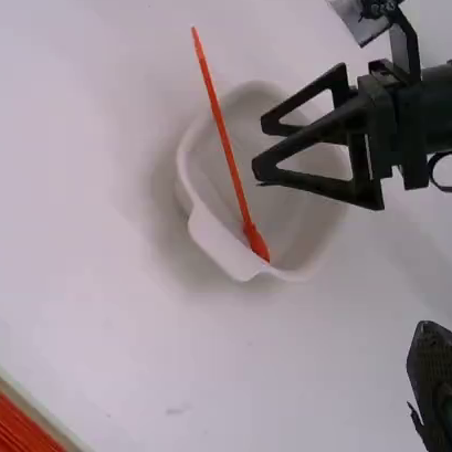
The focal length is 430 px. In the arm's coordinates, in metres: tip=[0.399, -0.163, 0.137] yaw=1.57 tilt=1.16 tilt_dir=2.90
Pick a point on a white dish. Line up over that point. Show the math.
White dish: at (211, 241)
Spot straight below the gripper: (47, 437)
Gap right in the image ≈ 0.081 m
Gap up in the image ≈ 0.118 m
Image right, in the arm's axes = (cos(yaw), sin(yaw)) = (cos(1.57), sin(1.57)) = (0.001, 1.000)
Image up, in the arm's axes = (-sin(yaw), cos(yaw)) = (-1.000, 0.001)
Move = gap right * image right + gap up * image up = 0.081 * (0.001, 1.000) + 0.118 * (-1.000, 0.001) = (-0.118, 0.081) m
Target = tip + move = (0.399, -0.163) + (-0.118, 0.081) = (0.281, -0.082) m
Distance to move = sqrt((-0.118)^2 + 0.081^2) = 0.143 m
Already lined up (within 0.02 m)? 0.143 >= 0.02, so no
